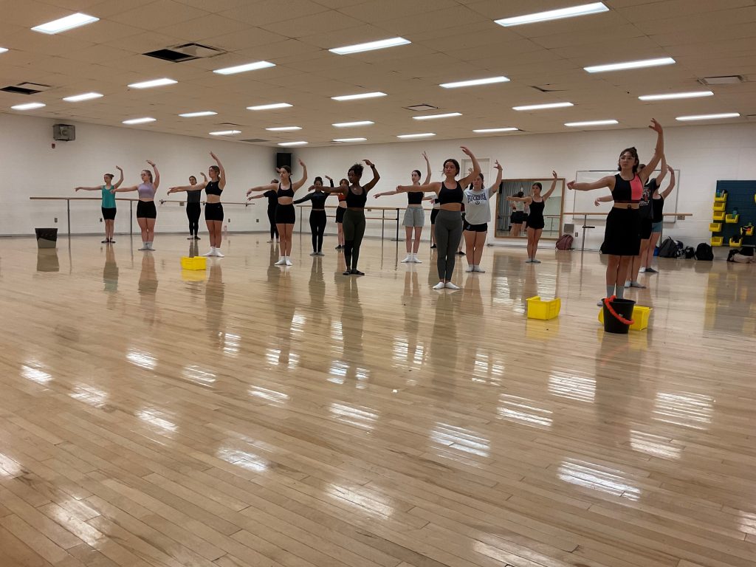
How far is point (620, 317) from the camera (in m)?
4.73
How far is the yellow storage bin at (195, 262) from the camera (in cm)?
829.7
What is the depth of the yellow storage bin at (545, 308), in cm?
522.7
